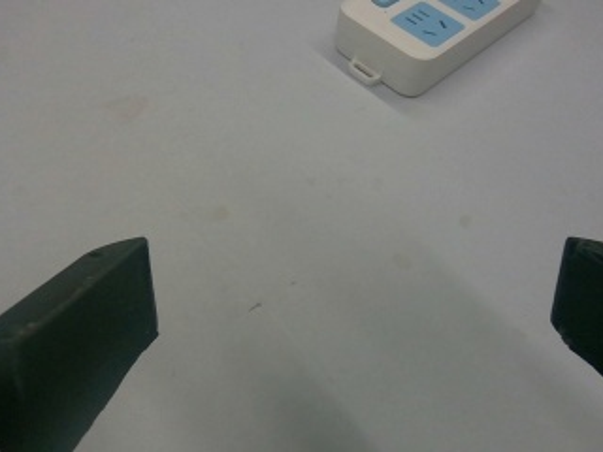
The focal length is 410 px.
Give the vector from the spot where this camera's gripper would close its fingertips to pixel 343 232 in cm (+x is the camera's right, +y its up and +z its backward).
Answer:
(0.7, 0.3, -8.3)

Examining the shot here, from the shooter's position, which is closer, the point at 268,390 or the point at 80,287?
the point at 80,287

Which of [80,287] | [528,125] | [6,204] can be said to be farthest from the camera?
[528,125]

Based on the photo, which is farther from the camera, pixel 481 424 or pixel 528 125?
pixel 528 125

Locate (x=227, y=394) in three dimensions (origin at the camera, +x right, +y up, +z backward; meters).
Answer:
(-0.028, -0.064, -0.155)

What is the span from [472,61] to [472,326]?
7.38 inches

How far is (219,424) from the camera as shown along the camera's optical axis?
5.91 inches

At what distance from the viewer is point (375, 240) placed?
19.4 cm

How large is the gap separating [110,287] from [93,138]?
16.8 cm

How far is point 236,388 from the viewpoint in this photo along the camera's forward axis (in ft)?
0.514

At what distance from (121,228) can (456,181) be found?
0.169 meters

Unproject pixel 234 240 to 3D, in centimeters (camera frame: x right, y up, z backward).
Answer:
(-3.1, -0.6, -19.0)

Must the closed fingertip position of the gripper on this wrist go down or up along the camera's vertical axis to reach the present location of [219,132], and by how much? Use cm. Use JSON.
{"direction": "up", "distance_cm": 5.7}

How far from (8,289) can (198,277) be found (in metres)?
0.077

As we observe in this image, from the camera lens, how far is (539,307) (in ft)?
0.596

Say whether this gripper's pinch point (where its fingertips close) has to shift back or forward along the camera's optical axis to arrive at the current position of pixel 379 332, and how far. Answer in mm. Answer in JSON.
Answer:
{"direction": "forward", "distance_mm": 59}

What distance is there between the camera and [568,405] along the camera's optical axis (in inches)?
6.30

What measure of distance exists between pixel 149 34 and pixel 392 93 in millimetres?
158

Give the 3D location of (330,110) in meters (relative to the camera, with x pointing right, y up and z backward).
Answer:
(0.017, 0.067, -0.238)

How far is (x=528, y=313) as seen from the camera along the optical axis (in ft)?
0.590

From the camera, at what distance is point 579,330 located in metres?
0.081

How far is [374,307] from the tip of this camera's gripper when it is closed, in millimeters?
73

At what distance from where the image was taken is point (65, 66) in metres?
0.242

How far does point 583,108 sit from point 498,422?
20.9 cm

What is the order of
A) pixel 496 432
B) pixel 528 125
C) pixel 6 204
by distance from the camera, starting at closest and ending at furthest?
pixel 496 432
pixel 6 204
pixel 528 125

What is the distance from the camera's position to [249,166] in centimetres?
21.2
